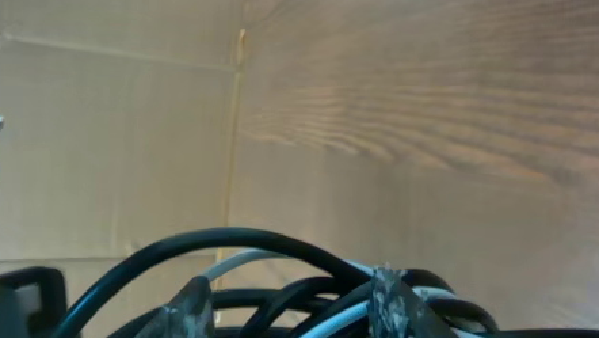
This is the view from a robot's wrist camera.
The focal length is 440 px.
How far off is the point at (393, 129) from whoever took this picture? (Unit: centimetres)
roughly 44.0 centimeters
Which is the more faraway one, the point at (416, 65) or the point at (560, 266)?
the point at (416, 65)
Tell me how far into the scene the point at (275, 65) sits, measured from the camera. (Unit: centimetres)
roughly 71.9 centimeters
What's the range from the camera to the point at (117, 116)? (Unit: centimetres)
roughly 79.1 centimeters
